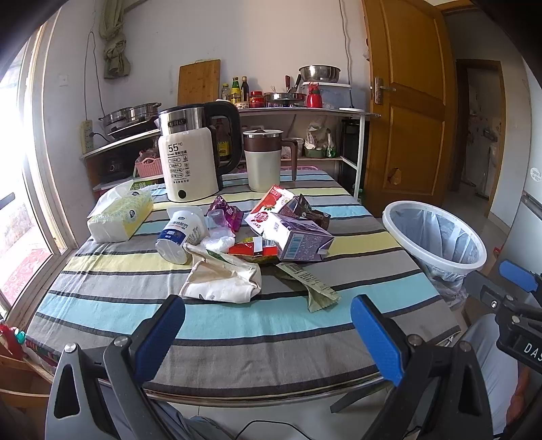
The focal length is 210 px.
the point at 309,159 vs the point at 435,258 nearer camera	the point at 435,258
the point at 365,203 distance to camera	132.1 centimetres
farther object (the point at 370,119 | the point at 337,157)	the point at 337,157
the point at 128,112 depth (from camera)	91.5 centimetres
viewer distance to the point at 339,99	105.3 centimetres
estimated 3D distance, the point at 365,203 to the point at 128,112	169.7 centimetres
